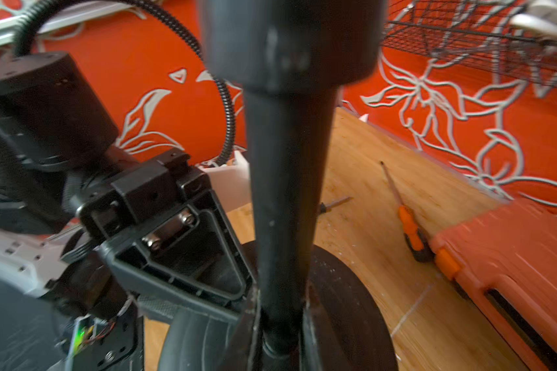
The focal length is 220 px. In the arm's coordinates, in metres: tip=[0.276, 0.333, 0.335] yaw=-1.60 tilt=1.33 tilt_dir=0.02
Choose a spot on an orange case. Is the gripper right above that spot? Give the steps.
Orange case: pixel (519, 253)
Where the gripper would land: below the image
Offset right in the image ≈ 0.312 m
Offset up in the image ≈ 0.138 m
Image right, in the arm's axes = (cos(yaw), sin(yaw)) = (cos(-1.60), sin(-1.60)) = (-0.029, -1.000)
Image up, in the arm's axes = (-sin(yaw), cos(yaw)) = (1.000, -0.029)
Move = offset right × image right + offset up × image up = 0.312 × (-0.029, -1.000) + 0.138 × (1.000, -0.029) = (0.129, -0.316) m
Goal = tip + move = (0.276, 0.333) + (0.129, -0.316) = (0.405, 0.017) m
Distance to move = √(0.129² + (-0.316)²) = 0.341 m
Lined up (within 0.02 m)? 0.341 ≥ 0.02, so no
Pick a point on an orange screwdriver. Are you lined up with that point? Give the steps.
Orange screwdriver: pixel (417, 242)
Where the gripper would land: below the image
Offset right in the image ≈ 0.192 m
Offset up in the image ≈ 0.182 m
Image right, in the arm's axes = (cos(yaw), sin(yaw)) = (cos(-1.60), sin(-1.60)) = (-0.029, -1.000)
Image up, in the arm's axes = (-sin(yaw), cos(yaw)) = (1.000, -0.029)
Move = offset right × image right + offset up × image up = 0.192 × (-0.029, -1.000) + 0.182 × (1.000, -0.029) = (0.176, -0.197) m
Goal = tip + move = (0.276, 0.333) + (0.176, -0.197) = (0.452, 0.136) m
Distance to move = √(0.176² + (-0.197)²) = 0.264 m
Lined up (within 0.02 m)? 0.264 ≥ 0.02, so no
